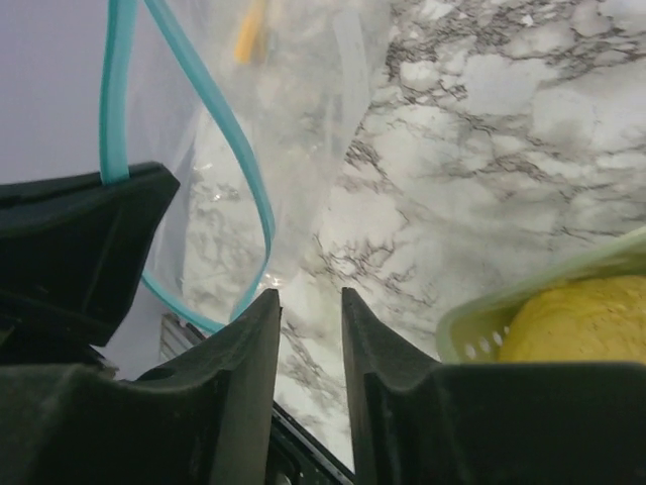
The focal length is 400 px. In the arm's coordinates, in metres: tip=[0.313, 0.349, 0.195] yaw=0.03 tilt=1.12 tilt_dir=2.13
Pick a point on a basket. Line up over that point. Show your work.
Basket: pixel (471, 332)
Going straight down, the gripper lands at: (504, 275)
Gap right in the image ≈ 0.008 m, after correcting for the viewing angle (in raw pixels, the point is left of the landing spot)
Gap up in the image ≈ -0.029 m
Image right, in the arm's axes = (cos(yaw), sin(yaw)) = (cos(0.03), sin(0.03)) = (1.000, 0.030)
Image up, in the arm's axes = (-sin(yaw), cos(yaw)) = (-0.030, 1.000)
Move = gap right × image right + gap up × image up = 0.008 × (1.000, 0.030) + (-0.029) × (-0.030, 1.000) = (0.009, -0.029) m
Target = tip + move = (0.313, 0.349) + (0.009, -0.029) = (0.322, 0.320) m
Length of the move = √(0.009² + (-0.029)²) = 0.030 m
Already lined up (within 0.02 m)? 0.030 ≥ 0.02, so no
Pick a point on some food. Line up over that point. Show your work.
Food: pixel (590, 318)
Going straight down, the gripper lands at: (504, 275)
Gap right in the image ≈ 0.066 m
Gap up in the image ≈ -0.015 m
Image right, in the arm's axes = (cos(yaw), sin(yaw)) = (cos(0.03), sin(0.03)) = (1.000, 0.030)
Image up, in the arm's axes = (-sin(yaw), cos(yaw)) = (-0.030, 1.000)
Move = gap right × image right + gap up × image up = 0.066 × (1.000, 0.030) + (-0.015) × (-0.030, 1.000) = (0.066, -0.013) m
Target = tip + move = (0.313, 0.349) + (0.066, -0.013) = (0.379, 0.336) m
Length of the move = √(0.066² + (-0.013)²) = 0.067 m
Already lined up (within 0.02 m)? 0.067 ≥ 0.02, so no
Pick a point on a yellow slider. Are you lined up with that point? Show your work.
Yellow slider: pixel (252, 29)
Going straight down, the gripper lands at: (504, 275)
Gap right in the image ≈ -0.284 m
Gap up in the image ≈ 0.286 m
Image right, in the arm's axes = (cos(yaw), sin(yaw)) = (cos(0.03), sin(0.03)) = (1.000, 0.030)
Image up, in the arm's axes = (-sin(yaw), cos(yaw)) = (-0.030, 1.000)
Move = gap right × image right + gap up × image up = -0.284 × (1.000, 0.030) + 0.286 × (-0.030, 1.000) = (-0.293, 0.277) m
Target = tip + move = (0.313, 0.349) + (-0.293, 0.277) = (0.020, 0.626) m
Length of the move = √((-0.293)² + 0.277²) = 0.403 m
Lined up (within 0.02 m)? 0.403 ≥ 0.02, so no
